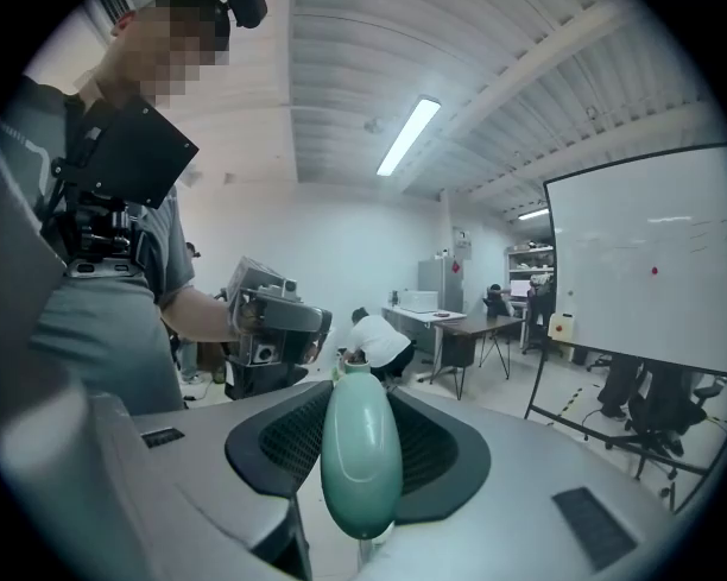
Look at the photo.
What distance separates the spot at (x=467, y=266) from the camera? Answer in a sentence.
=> From the viewpoint of this photo, the spot at (x=467, y=266) is 336.2 cm away.
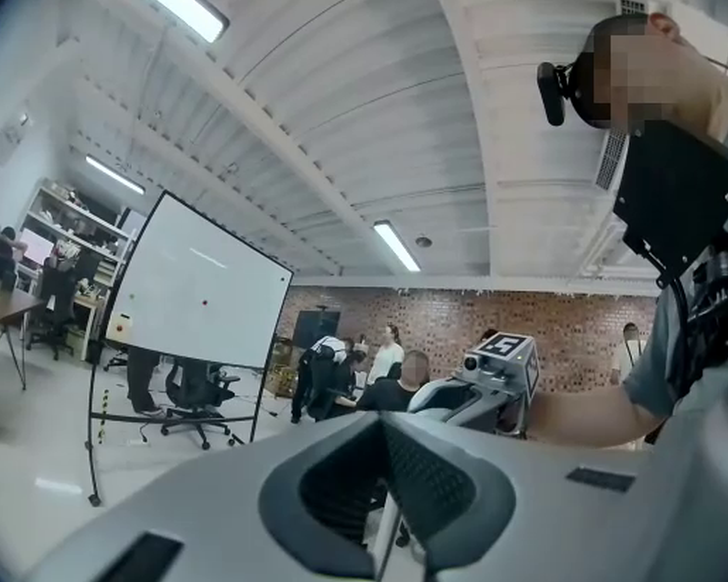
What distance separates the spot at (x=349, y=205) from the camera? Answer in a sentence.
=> From the viewpoint of this photo, the spot at (x=349, y=205) is 286.8 cm away.
